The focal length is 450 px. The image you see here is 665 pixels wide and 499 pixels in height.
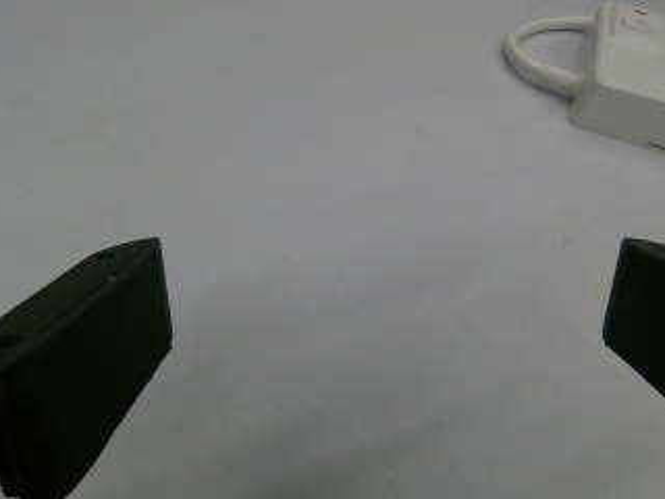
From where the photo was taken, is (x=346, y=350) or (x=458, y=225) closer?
(x=346, y=350)

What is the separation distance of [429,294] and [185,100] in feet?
0.45

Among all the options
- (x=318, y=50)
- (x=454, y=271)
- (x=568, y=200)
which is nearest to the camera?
(x=454, y=271)

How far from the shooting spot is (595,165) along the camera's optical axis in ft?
0.65

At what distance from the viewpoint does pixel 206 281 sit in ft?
0.50

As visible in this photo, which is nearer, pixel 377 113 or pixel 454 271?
pixel 454 271

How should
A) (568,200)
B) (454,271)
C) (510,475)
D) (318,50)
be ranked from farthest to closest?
(318,50) → (568,200) → (454,271) → (510,475)

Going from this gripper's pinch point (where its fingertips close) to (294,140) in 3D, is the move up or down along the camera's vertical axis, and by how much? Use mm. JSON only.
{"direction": "up", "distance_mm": 54}

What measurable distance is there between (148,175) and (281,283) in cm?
7.2

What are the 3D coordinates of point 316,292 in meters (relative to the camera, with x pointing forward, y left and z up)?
(0.152, 0.005, -0.014)

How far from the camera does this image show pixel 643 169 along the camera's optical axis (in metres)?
0.20

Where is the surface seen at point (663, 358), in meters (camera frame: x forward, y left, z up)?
(0.078, -0.060, -0.020)

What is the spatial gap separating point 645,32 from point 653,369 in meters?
0.21

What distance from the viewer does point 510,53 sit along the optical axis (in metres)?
0.23

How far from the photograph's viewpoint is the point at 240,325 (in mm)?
144

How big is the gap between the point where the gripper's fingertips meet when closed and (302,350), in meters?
0.04

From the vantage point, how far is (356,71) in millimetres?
225

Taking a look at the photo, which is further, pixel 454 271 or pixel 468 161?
pixel 468 161

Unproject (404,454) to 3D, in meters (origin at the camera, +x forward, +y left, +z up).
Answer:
(0.124, -0.020, -0.057)

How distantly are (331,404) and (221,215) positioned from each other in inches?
3.14

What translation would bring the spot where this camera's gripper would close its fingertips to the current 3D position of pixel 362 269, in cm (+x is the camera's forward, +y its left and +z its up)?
(4.6, 0.5, 0.1)

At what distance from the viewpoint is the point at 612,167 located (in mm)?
197

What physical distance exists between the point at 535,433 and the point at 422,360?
0.126 ft

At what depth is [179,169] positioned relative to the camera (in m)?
0.18

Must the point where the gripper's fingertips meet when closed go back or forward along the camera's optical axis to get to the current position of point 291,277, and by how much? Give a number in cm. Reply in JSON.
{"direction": "forward", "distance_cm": 4.2}

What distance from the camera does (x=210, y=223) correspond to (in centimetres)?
16.6

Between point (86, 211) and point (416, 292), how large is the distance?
0.399 feet
